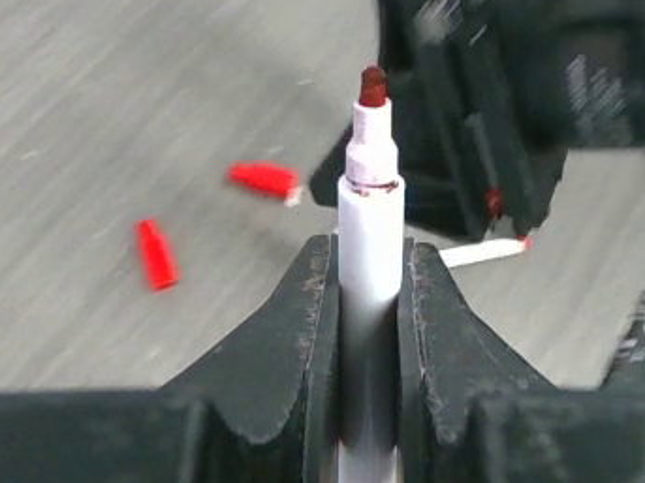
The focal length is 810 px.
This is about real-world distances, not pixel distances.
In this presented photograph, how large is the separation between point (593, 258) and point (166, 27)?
271 millimetres

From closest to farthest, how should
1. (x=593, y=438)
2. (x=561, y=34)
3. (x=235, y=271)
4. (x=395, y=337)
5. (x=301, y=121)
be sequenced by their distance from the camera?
(x=593, y=438) < (x=395, y=337) < (x=561, y=34) < (x=235, y=271) < (x=301, y=121)

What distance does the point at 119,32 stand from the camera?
430mm

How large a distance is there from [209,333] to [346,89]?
15.5cm

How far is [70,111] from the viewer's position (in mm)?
412

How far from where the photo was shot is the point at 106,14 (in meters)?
0.431

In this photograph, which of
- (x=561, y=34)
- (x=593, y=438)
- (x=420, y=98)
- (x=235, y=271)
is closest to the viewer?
(x=593, y=438)

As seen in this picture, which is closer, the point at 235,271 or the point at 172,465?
the point at 172,465

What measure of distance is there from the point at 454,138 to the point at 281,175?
0.585ft

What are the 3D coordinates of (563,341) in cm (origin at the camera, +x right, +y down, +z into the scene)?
(13.1, 5.3, 43.9)

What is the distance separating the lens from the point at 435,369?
0.088 meters

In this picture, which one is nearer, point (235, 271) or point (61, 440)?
point (61, 440)

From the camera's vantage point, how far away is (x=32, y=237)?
0.392 meters

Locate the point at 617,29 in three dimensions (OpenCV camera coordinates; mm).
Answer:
(82, -59, 215)

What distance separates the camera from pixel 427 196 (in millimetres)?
291

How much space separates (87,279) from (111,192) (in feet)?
0.145

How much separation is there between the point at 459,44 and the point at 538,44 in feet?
0.083

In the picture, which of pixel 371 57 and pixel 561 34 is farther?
pixel 371 57

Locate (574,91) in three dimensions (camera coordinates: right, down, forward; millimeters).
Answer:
(72, -43, 226)

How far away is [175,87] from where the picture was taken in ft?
1.406

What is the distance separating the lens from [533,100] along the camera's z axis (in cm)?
23.3

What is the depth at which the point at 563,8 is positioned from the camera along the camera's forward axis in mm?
223

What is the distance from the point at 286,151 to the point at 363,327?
32.3 cm
